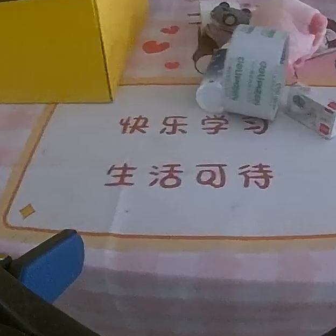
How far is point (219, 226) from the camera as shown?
287 mm

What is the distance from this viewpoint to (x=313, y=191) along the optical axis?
301mm

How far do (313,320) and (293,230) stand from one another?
68 millimetres

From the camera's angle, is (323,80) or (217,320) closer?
(217,320)

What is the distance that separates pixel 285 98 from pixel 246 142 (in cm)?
7.6

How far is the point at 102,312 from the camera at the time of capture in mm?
289

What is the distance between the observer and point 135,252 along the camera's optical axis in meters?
0.277

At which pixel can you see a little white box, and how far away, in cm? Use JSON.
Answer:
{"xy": [313, 109], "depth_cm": 33.7}

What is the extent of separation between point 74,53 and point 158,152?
4.86 inches

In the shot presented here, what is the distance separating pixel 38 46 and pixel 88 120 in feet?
0.286

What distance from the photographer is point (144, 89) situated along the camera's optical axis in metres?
0.412

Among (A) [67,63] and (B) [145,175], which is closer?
(B) [145,175]

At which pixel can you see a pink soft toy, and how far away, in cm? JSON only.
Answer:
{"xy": [292, 21], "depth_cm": 36.4}

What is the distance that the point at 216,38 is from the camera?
0.439m

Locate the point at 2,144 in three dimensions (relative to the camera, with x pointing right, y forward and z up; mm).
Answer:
(-163, 370, 21)

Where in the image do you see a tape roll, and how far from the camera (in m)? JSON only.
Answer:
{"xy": [256, 73], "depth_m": 0.311}

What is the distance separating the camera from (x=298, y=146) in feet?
1.105

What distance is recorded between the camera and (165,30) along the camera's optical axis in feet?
1.657

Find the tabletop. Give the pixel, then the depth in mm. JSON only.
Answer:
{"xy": [170, 264], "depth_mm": 269}

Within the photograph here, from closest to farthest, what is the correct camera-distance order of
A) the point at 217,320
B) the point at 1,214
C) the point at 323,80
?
the point at 217,320
the point at 1,214
the point at 323,80

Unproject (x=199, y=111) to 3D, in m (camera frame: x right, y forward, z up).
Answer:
(0.029, 0.382, 0.054)
